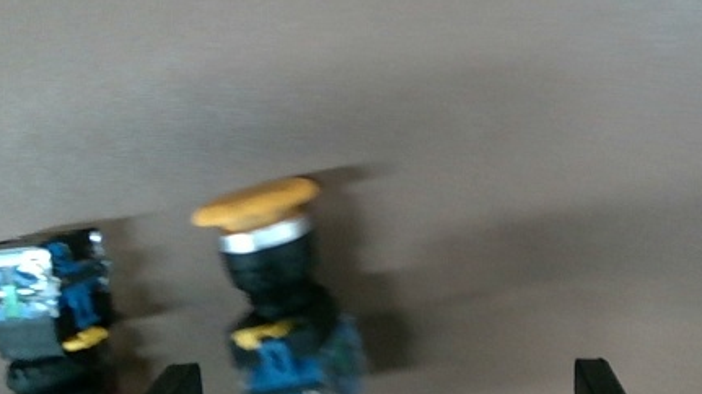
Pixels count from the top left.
Am I to the right of the yellow-capped button at (258, 205), meaning I should slide left?
A) Yes
B) No
A
What's the vertical misalignment between the gripper heading and the yellow-capped button at (258, 205), seen in the wrist cam?
A) 0.036 m up
B) 0.036 m down
A
How much approach distance remains between the fingertips and the yellow-capped button at (258, 205)?
A) 0.090 m
B) 0.056 m
C) 0.035 m
D) 0.143 m
C
